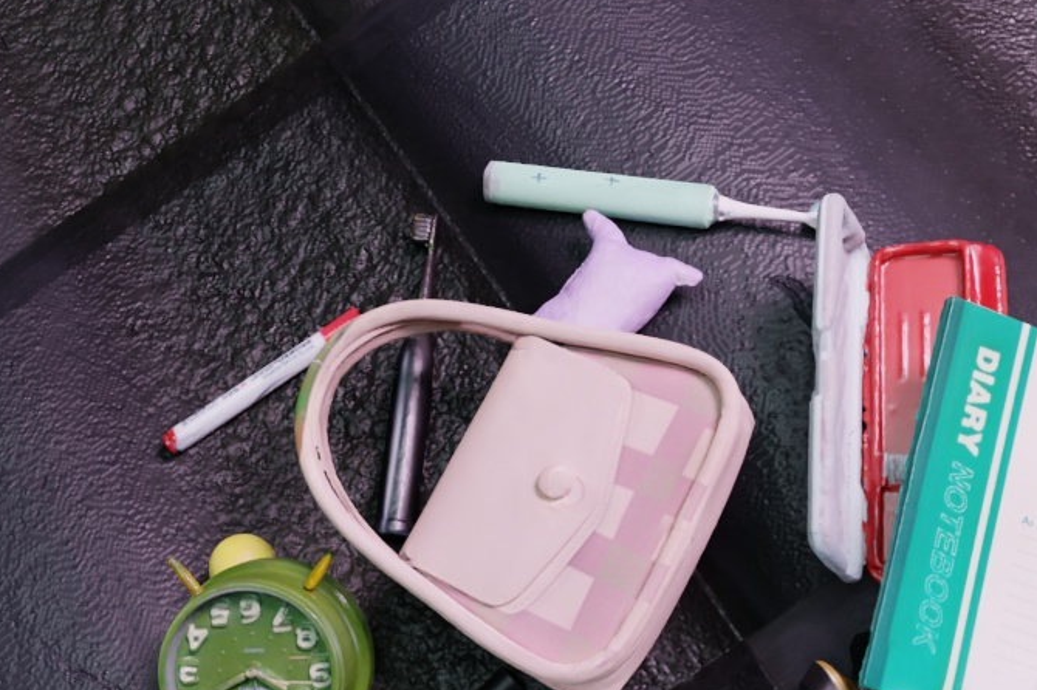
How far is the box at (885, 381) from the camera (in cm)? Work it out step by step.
Edge pixels: (848, 205), (843, 580)
Physical size across the line of sight ≈ 19.8 cm
Size in the image = √((848 − 843)² + (580 − 205)²) = 375 px
Focal length ≈ 1420 px
Depth = focal length × physical size ÷ size in the image = 1420 × 19.8 ÷ 375 = 75.0 cm
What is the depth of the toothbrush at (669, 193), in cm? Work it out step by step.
Edge pixels: (482, 180), (817, 220)
Physical size across the line of sight ≈ 20.3 cm
Size in the image = √((817 − 482)² + (220 − 180)²) = 337 px
Depth = focal length × physical size ÷ size in the image = 1420 × 20.3 ÷ 337 = 85.5 cm
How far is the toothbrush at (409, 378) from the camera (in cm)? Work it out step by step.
Edge pixels: (428, 215), (394, 544)
Physical size across the line of sight ≈ 20.0 cm
Size in the image = √((428 − 394)² + (544 − 215)²) = 331 px
Depth = focal length × physical size ÷ size in the image = 1420 × 20.0 ÷ 331 = 85.8 cm
